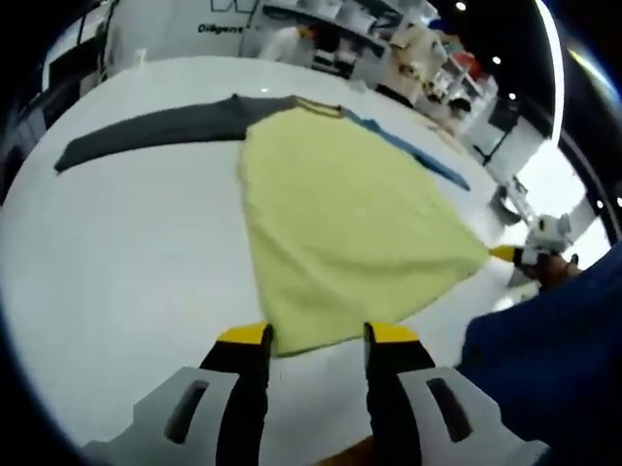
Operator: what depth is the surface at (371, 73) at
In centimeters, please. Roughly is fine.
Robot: 175 centimeters.
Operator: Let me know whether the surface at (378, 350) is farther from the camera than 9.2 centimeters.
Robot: No.
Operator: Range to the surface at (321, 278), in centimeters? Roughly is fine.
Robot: 16 centimeters.
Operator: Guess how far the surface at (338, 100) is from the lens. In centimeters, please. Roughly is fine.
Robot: 52 centimeters.
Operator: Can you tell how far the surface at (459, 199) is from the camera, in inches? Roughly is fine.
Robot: 16 inches.
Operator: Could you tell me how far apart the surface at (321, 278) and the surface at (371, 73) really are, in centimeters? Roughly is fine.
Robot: 252 centimeters.
